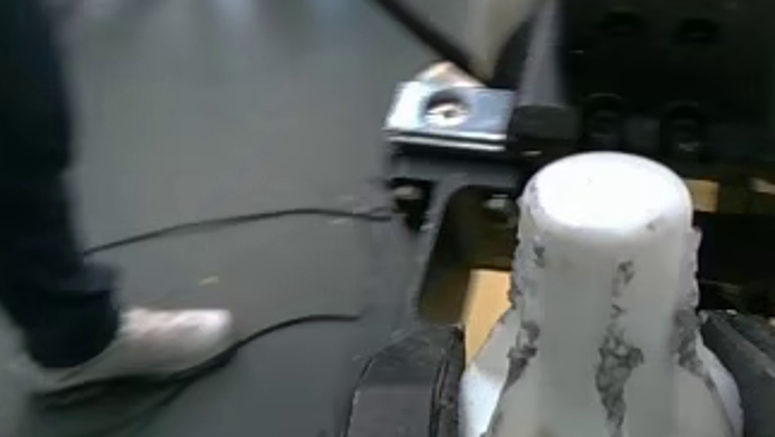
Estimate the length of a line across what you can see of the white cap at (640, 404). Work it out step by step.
True span ≈ 2.4 cm
Opposite edges: (461, 409), (737, 402)
Span in pixels = √((737 − 461)² + (409 − 402)²) = 276 px
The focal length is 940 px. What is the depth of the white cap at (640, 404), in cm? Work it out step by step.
Distance = focal length × true span / span in pixels = 940 × 2.4 / 276 = 8.2 cm
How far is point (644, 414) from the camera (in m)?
0.077
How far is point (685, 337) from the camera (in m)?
0.080
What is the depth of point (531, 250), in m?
0.078
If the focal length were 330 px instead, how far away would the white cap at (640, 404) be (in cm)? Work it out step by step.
Distance = focal length × true span / span in pixels = 330 × 2.4 / 276 = 2.9 cm
